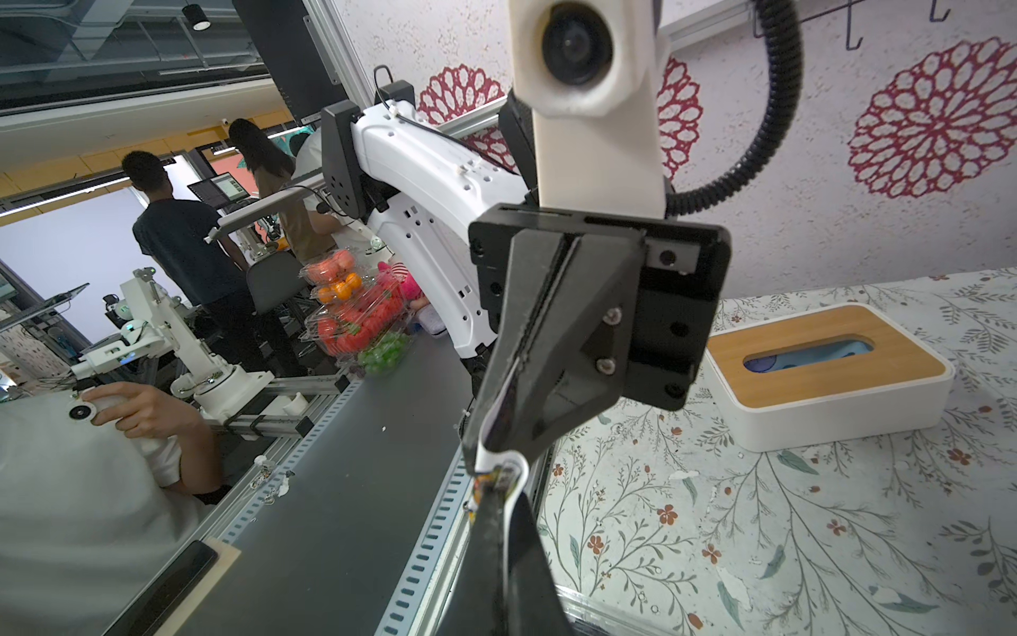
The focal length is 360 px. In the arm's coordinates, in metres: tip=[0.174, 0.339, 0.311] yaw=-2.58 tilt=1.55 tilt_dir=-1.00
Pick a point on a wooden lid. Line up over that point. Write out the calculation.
Wooden lid: pixel (826, 363)
Spot straight below the gripper: below the image
Gap right in the image ≈ 0.270 m
Gap up in the image ≈ 0.241 m
Image right, in the arm's axes = (cos(yaw), sin(yaw)) = (cos(-2.58), sin(-2.58)) = (-0.846, -0.533)
Image up, in the arm's axes = (-sin(yaw), cos(yaw)) = (0.533, -0.846)
Move = gap right × image right + gap up × image up = 0.270 × (-0.846, -0.533) + 0.241 × (0.533, -0.846) = (-0.100, -0.348) m
Target = tip + move = (0.174, 0.339) + (-0.100, -0.348) = (0.074, -0.009) m
Distance to move = √((-0.100)² + (-0.348)²) = 0.362 m
Lined up before the move (within 0.02 m)? 0.362 ≥ 0.02, so no
